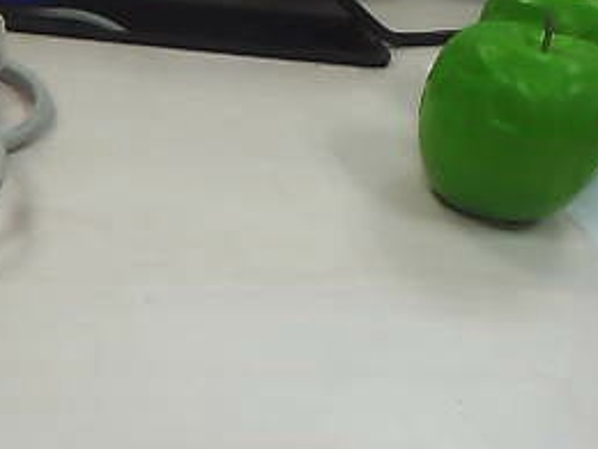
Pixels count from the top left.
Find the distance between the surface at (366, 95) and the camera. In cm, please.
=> 53 cm
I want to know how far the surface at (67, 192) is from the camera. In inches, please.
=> 15 in
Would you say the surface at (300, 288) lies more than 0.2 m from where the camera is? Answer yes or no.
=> yes
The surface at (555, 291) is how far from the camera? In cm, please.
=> 41 cm
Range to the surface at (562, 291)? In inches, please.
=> 16 in
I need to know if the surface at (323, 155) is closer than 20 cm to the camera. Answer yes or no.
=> no
